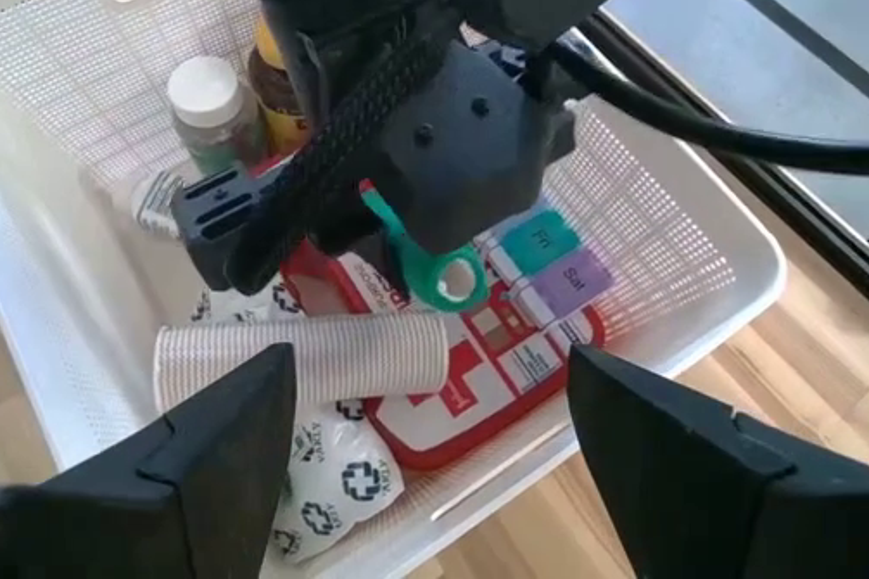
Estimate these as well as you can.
Ranking the objects by how close they appear to the image's bottom edge, closest first, does the white printed packet located at column 339, row 474 rank above the beige roll located at column 310, row 358? yes
Assuming grippers parked at each side edge of the image and the closer one picks things up, will the left gripper pick up the amber bottle located at column 277, row 99? yes
If the arm must grab whichever item is horizontally nearer the left edge of the image, which does it take, the white-capped bottle located at column 206, row 99 or the white printed packet located at column 339, row 474? the white-capped bottle
Suppose the amber bottle located at column 277, row 99 gets nudged to the left in the picture; would it end up more centred? no
If a cloth were dragged sideways across the view toward the left, which would be the final one it met, the red pouch located at column 472, row 381 or the beige roll located at column 310, row 358? the beige roll
In the picture, if the white printed packet located at column 339, row 474 slid a little to the right, would the sideways gap between the white printed packet located at column 339, row 474 and the white-capped bottle located at column 206, row 99 widen? yes
